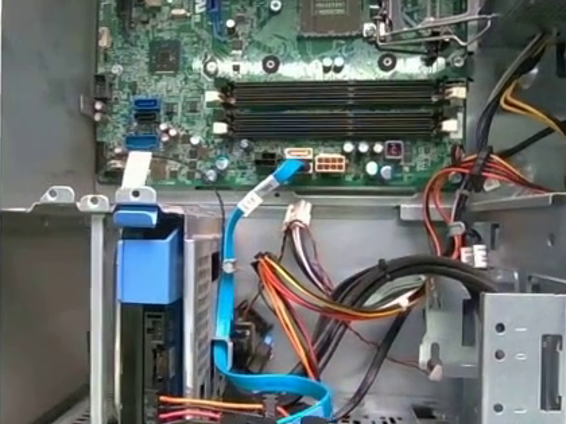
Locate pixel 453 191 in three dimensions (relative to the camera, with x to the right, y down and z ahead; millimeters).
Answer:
(108, -13, 347)

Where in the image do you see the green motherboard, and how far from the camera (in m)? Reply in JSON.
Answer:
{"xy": [285, 35], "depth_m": 0.358}

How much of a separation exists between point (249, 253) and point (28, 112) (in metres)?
0.16

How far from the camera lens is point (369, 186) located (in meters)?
0.35

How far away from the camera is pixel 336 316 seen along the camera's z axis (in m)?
0.29

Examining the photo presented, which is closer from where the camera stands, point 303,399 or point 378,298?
point 303,399

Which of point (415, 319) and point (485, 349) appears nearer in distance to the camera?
point (485, 349)

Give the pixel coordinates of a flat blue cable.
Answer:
(227, 294)

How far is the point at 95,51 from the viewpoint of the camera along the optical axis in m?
0.36

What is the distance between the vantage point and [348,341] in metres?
0.36

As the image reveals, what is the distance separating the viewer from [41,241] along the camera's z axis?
0.29m

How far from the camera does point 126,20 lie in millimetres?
362

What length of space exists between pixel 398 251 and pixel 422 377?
8.7cm

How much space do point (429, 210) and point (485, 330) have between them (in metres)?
0.14

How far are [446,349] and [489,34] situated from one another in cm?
19.3

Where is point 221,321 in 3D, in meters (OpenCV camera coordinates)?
(-0.034, 0.059, 0.287)

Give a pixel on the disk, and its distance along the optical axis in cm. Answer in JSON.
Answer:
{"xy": [147, 360], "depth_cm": 21.9}

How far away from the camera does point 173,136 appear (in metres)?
0.36

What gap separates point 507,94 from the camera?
31.8 centimetres

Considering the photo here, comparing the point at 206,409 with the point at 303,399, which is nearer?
the point at 206,409
